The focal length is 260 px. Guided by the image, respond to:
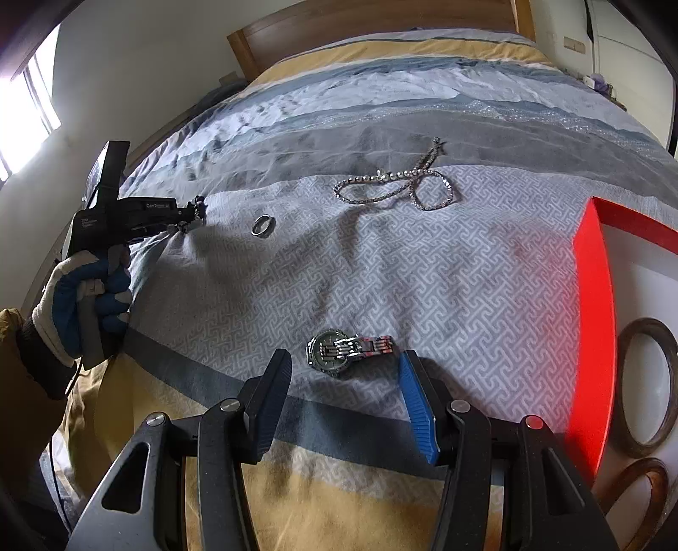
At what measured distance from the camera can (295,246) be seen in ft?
0.582

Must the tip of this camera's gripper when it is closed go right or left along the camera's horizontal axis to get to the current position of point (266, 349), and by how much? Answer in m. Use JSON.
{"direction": "left", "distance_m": 0.045}

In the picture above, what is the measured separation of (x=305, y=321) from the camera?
14.2 centimetres

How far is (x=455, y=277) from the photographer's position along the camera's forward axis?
128mm

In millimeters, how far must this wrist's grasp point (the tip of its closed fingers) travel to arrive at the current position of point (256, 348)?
53

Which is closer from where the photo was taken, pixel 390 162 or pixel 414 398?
pixel 414 398

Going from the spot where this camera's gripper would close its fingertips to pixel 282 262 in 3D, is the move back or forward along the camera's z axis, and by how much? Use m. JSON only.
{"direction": "forward", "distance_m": 0.042}

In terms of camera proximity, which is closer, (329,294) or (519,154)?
(329,294)

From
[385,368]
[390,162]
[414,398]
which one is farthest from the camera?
[390,162]

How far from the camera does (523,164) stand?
0.531 ft

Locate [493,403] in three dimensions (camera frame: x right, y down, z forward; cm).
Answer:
(6.2, 4.8, 8.9)

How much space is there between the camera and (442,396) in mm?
82

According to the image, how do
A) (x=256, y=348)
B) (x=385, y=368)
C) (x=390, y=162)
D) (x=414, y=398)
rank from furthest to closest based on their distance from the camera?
(x=390, y=162), (x=256, y=348), (x=385, y=368), (x=414, y=398)

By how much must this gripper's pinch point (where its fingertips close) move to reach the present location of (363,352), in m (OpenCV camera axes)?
(0.007, -0.007, -0.011)

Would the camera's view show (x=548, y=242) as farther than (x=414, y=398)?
Yes

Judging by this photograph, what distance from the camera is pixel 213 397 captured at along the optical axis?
0.420ft

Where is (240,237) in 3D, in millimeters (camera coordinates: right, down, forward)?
(-88, -43, 205)

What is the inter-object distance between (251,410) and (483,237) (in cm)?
14.4

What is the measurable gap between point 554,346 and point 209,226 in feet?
0.943

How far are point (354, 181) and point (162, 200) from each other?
0.187 meters

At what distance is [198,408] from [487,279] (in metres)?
0.178

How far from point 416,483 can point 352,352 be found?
6.7cm

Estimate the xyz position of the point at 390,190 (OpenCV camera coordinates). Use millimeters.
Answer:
(34, -74, 185)

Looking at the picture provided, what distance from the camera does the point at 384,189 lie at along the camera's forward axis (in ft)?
0.617

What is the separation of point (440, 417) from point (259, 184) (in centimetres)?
25.9

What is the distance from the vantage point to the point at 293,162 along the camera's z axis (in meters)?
0.255

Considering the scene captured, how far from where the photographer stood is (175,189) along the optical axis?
364 mm
